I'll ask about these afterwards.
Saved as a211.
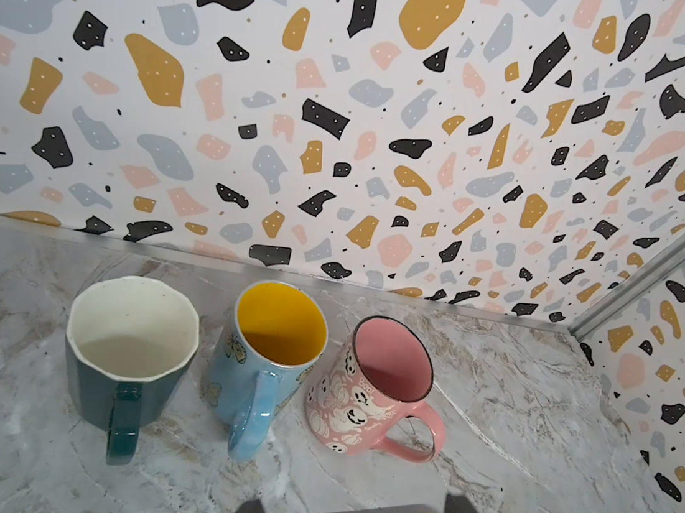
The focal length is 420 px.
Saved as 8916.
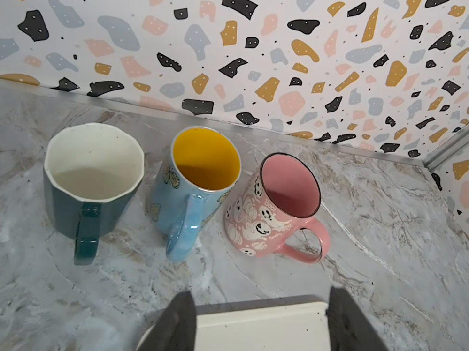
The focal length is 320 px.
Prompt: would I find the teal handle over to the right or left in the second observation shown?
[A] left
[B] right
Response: A

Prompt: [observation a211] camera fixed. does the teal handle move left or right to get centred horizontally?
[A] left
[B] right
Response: B

